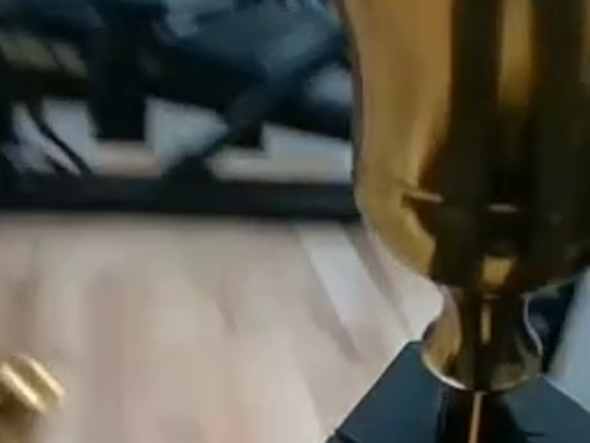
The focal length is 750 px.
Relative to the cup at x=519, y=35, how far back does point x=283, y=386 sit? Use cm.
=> 40.6
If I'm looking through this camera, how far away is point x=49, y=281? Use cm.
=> 54.3
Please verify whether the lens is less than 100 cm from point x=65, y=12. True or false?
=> True.
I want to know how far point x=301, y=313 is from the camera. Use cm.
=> 55.0
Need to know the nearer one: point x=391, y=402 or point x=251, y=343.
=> point x=391, y=402
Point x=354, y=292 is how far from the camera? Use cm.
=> 59.0
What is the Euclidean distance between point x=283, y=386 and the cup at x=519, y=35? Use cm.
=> 42.4
